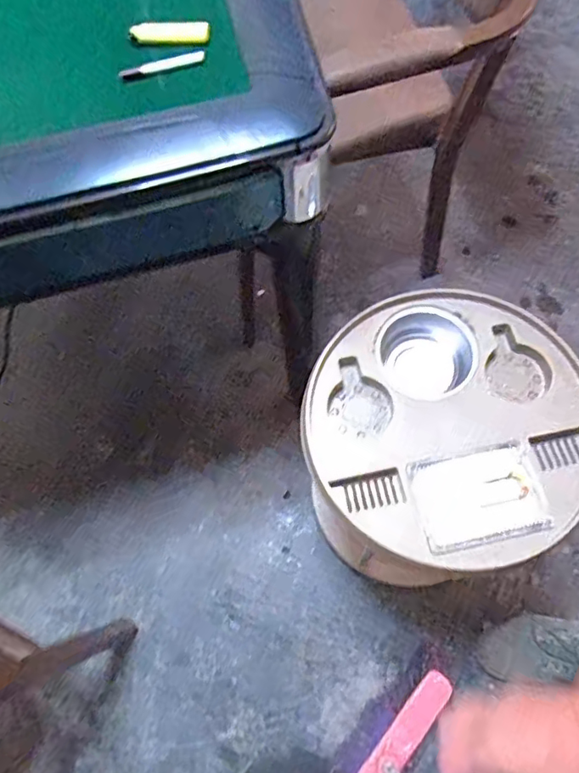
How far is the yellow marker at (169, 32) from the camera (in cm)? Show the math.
Edges: (128, 34), (210, 33)
Real size parallel to the image plane ≈ 8.3 cm
Size in pixels = √((210 − 128)² + (34 − 33)²) = 82 px
Focal length ≈ 540 px
Distance = focal length × real size ÷ size in pixels = 540 × 8.3 ÷ 82 = 54.7 cm
